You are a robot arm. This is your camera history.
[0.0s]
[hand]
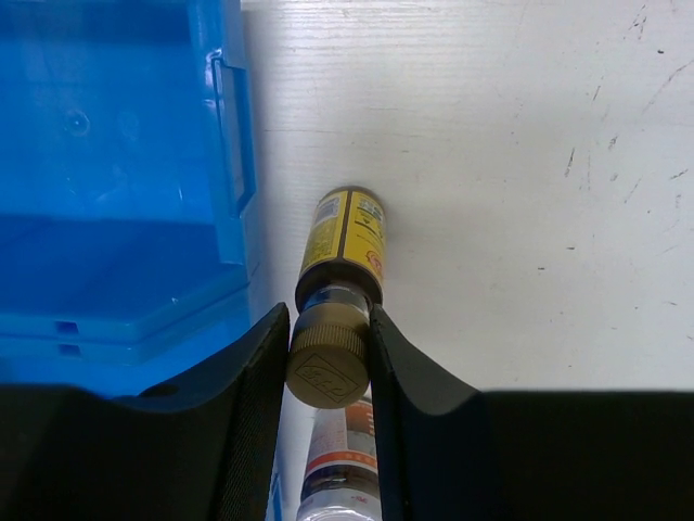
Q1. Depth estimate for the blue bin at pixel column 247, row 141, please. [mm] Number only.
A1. 223

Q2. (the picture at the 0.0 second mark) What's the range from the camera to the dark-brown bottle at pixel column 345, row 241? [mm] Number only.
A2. 187

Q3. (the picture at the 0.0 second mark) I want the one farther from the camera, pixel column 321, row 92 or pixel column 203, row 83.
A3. pixel column 321, row 92

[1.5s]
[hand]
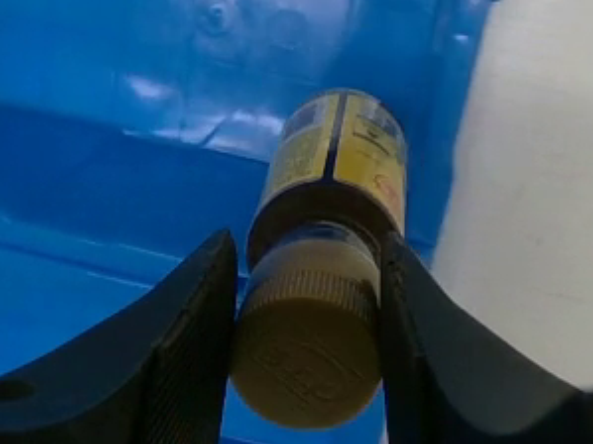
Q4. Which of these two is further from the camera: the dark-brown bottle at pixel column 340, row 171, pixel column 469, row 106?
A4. pixel column 469, row 106

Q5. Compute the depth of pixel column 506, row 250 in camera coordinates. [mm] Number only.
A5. 363

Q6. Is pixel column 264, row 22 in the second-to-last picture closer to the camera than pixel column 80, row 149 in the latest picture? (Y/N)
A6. Y.

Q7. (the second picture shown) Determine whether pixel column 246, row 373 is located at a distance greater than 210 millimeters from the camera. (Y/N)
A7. N.

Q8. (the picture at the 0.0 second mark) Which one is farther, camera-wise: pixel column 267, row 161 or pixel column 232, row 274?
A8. pixel column 267, row 161

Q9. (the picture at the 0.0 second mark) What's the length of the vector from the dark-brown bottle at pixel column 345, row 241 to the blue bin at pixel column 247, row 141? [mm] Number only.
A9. 83

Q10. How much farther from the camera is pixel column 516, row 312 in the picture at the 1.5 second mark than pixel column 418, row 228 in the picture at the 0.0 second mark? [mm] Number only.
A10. 103

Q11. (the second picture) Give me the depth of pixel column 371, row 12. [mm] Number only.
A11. 330

